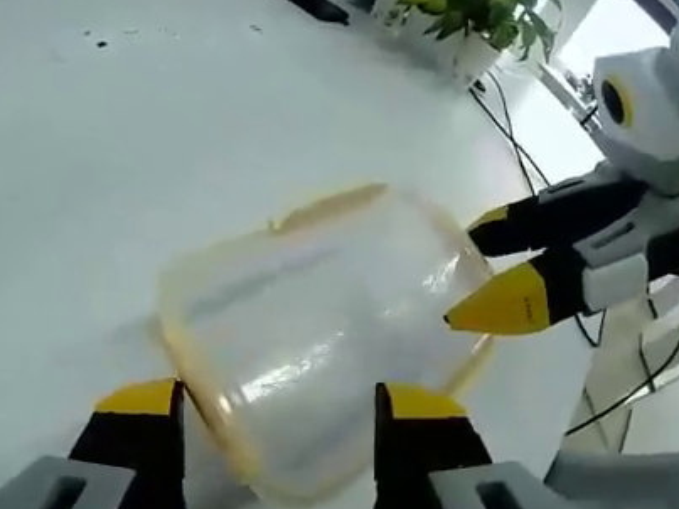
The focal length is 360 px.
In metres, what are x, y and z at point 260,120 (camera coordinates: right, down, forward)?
(-0.069, -0.119, 0.295)

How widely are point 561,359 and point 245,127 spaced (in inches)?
15.89

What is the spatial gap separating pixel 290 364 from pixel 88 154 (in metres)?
0.197

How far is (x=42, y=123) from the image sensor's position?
0.187 m

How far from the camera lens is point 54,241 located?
0.526 ft

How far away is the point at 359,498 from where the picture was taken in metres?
0.172

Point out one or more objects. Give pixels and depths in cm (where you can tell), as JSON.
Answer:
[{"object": "white desk", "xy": [4, 176], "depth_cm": 15.5}, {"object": "yellow latch", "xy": [332, 204]}, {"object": "clear plastic food container", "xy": [315, 334]}]

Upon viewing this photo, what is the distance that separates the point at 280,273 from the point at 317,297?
26mm

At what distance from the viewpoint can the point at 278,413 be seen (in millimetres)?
161

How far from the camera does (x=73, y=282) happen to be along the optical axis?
15.7 centimetres

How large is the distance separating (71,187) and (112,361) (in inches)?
4.68

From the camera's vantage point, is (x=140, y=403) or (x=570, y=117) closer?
(x=140, y=403)

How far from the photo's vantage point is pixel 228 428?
0.148 metres

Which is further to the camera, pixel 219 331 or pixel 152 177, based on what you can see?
pixel 152 177

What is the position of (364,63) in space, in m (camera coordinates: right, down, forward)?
(0.045, -0.276, 0.467)

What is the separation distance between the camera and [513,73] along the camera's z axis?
105.4 cm

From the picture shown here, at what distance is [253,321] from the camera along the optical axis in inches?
7.17
